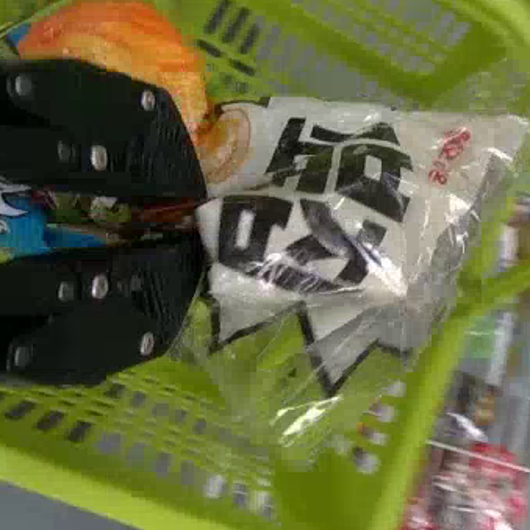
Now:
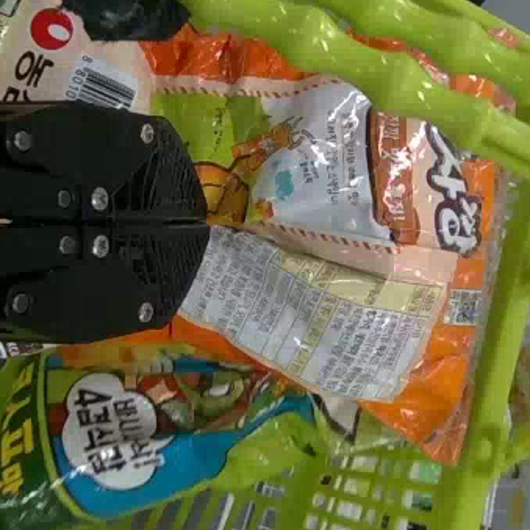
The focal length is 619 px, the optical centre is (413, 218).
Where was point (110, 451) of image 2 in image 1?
hidden
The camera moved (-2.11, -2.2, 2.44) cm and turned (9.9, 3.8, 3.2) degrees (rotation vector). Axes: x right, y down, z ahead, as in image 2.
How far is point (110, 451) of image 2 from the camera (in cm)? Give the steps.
Match in image 1: hidden, so can't triangulate
Depth ≈ 28.0 cm
